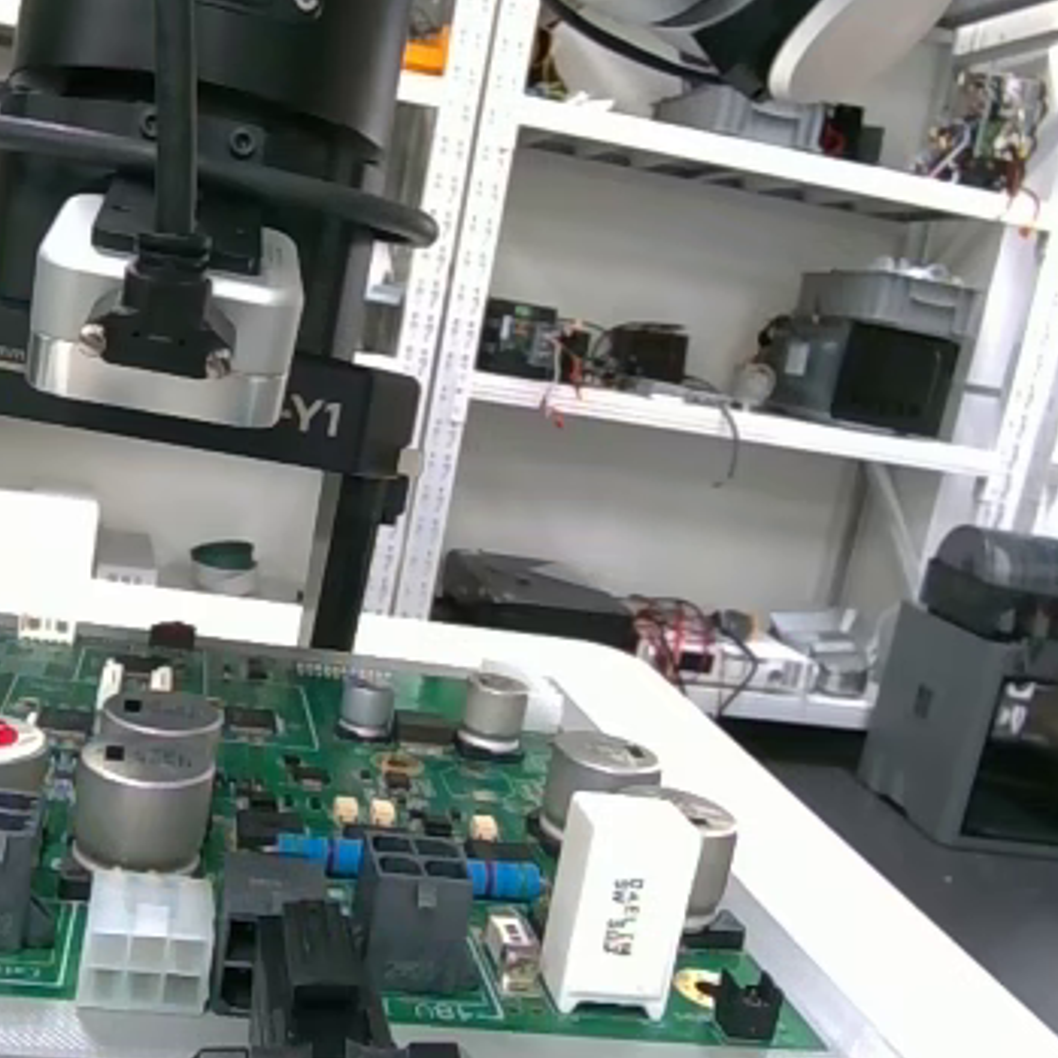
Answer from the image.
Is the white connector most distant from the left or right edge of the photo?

right

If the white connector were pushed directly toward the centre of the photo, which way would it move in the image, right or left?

right

